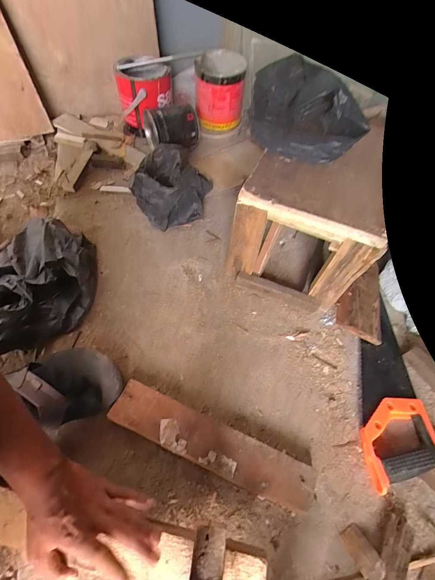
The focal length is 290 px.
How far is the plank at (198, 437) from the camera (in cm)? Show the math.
Edges: (117, 398), (314, 496)
Real span ≈ 33.0 cm
Span in pixels = √((314 - 117)² + (496 - 398)²) = 220 px
Depth = focal length × real span / span in pixels = 290 × 33.0 / 220 = 43.5 cm
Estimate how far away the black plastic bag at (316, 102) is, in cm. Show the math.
Edges: (249, 124), (369, 125)
Real span ≈ 20.9 cm
Span in pixels = √((369 - 249)² + (125 - 124)²) = 120 px
Depth = focal length × real span / span in pixels = 290 × 20.9 / 120 = 50.5 cm
